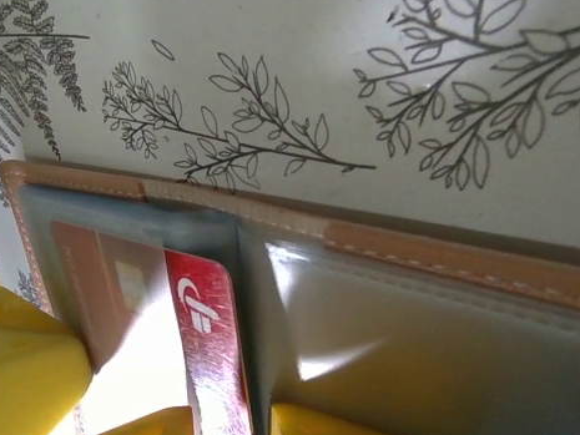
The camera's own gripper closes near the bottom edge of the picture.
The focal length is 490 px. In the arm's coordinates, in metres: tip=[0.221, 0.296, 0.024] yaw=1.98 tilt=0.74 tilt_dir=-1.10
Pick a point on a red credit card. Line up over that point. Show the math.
Red credit card: pixel (203, 305)
Where the gripper would land: (242, 418)
Gap right in the picture ≈ -0.008 m
Gap up in the picture ≈ 0.023 m
Picture right, in the arm's axes = (cos(yaw), sin(yaw)) = (cos(1.98), sin(1.98)) = (-0.398, 0.917)
Picture up, in the arm's axes = (-sin(yaw), cos(yaw)) = (-0.917, -0.398)
Move = gap right × picture right + gap up × picture up = -0.008 × (-0.398, 0.917) + 0.023 × (-0.917, -0.398) = (-0.018, -0.016) m
Target = tip + move = (0.221, 0.296) + (-0.018, -0.016) = (0.203, 0.280) m
Length of the move = √((-0.018)² + (-0.016)²) = 0.024 m
Lined up before the move (within 0.02 m)? 0.024 ≥ 0.02, so no
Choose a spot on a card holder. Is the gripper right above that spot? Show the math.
Card holder: pixel (422, 256)
Where the gripper would land: (242, 418)
Gap right in the picture ≈ 0.025 m
Gap up in the picture ≈ 0.043 m
Picture right, in the arm's axes = (cos(yaw), sin(yaw)) = (cos(1.98), sin(1.98)) = (-0.398, 0.917)
Picture up, in the arm's axes = (-sin(yaw), cos(yaw)) = (-0.917, -0.398)
Move = gap right × picture right + gap up × picture up = 0.025 × (-0.398, 0.917) + 0.043 × (-0.917, -0.398) = (-0.049, 0.006) m
Target = tip + move = (0.221, 0.296) + (-0.049, 0.006) = (0.172, 0.302) m
Length of the move = √((-0.049)² + 0.006²) = 0.049 m
Lined up (within 0.02 m)? 0.049 ≥ 0.02, so no
